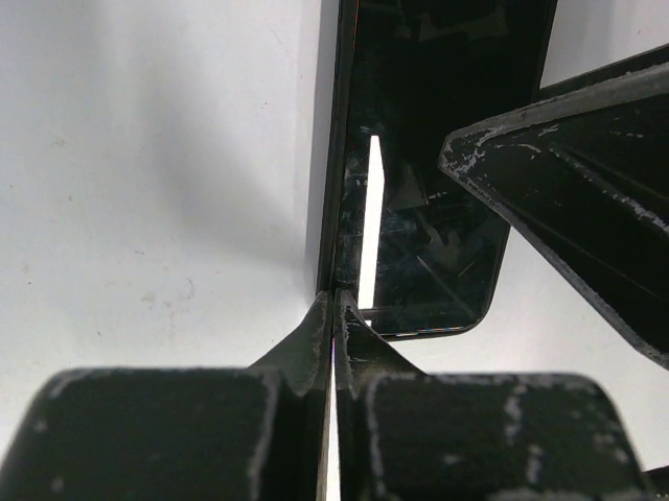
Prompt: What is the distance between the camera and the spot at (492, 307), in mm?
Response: 182 millimeters

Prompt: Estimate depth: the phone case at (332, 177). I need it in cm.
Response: 14.0 centimeters

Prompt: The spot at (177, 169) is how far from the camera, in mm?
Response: 130 millimeters

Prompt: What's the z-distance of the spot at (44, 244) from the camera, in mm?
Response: 126 millimeters

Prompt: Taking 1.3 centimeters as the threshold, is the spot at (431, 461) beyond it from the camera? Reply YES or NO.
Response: YES

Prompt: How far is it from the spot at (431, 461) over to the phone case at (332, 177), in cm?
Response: 11.8 centimeters

